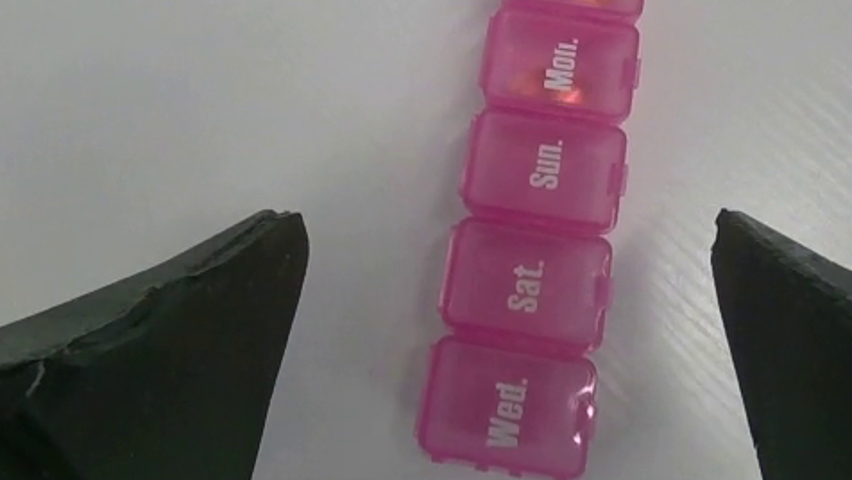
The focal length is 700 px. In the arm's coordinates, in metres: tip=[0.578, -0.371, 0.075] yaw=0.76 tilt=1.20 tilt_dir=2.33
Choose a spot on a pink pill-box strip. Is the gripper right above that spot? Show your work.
Pink pill-box strip: pixel (525, 300)
Going straight down, the gripper lands at: (505, 243)
Error right in the image ~ 0.005 m
Error up in the image ~ -0.013 m
Image right, in the arm's axes = (cos(yaw), sin(yaw)) = (cos(0.76), sin(0.76)) = (0.725, 0.689)
Image up, in the arm's axes = (-sin(yaw), cos(yaw)) = (-0.689, 0.725)
Move = error right * image right + error up * image up = 0.005 * (0.725, 0.689) + (-0.013) * (-0.689, 0.725) = (0.013, -0.006) m
New position = tip + move = (0.578, -0.371) + (0.013, -0.006) = (0.591, -0.377) m
Length of the move = sqrt(0.013**2 + (-0.006)**2) = 0.014 m
Lined up (within 0.02 m)? 0.014 < 0.02, so yes
